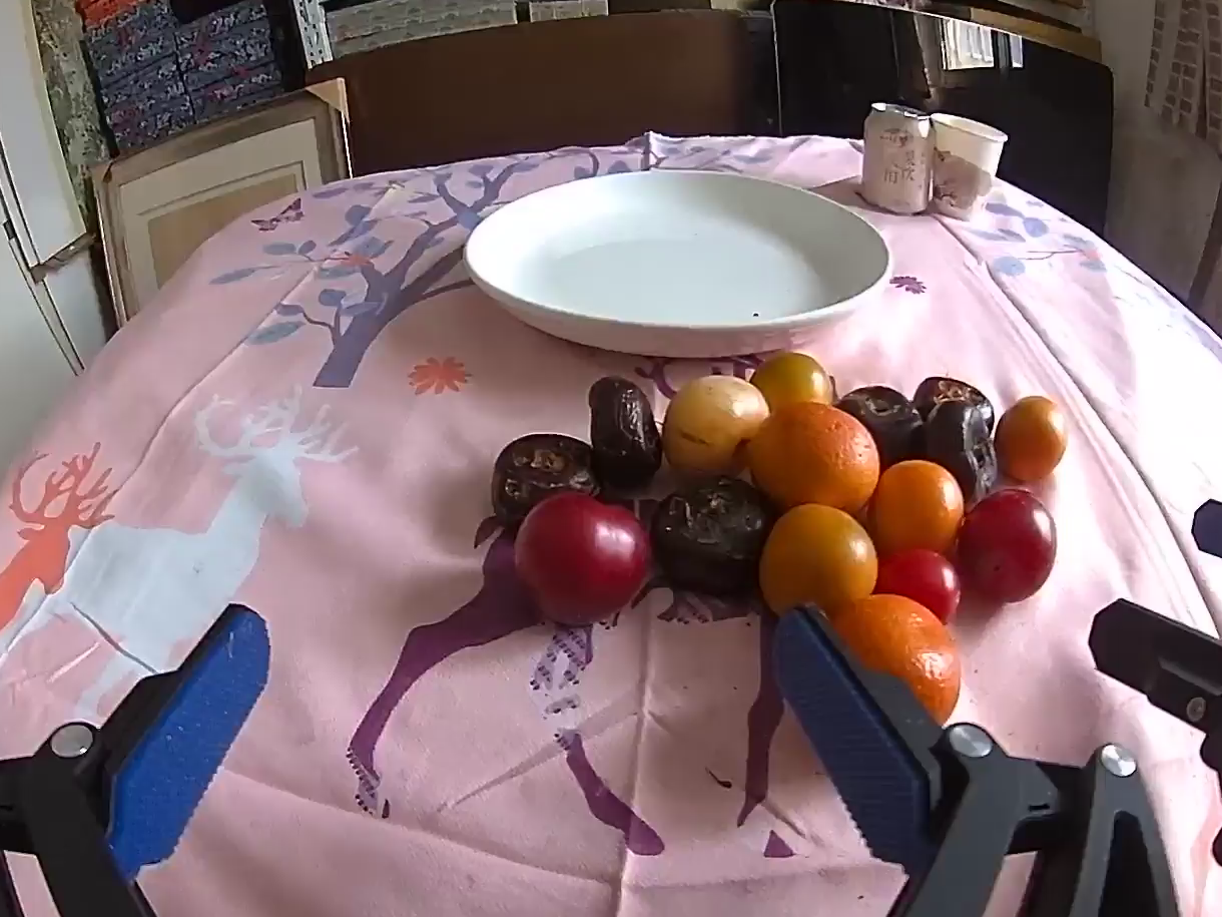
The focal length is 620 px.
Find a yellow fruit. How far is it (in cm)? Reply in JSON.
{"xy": [715, 415], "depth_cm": 20.9}
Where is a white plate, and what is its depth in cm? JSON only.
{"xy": [676, 266], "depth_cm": 37.3}
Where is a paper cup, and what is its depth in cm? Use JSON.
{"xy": [966, 143], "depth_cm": 36.8}
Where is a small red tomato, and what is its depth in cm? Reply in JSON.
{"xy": [1010, 537], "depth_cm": 15.1}
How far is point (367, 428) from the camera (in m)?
0.285
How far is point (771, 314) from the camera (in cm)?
31.1
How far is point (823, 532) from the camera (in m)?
0.165
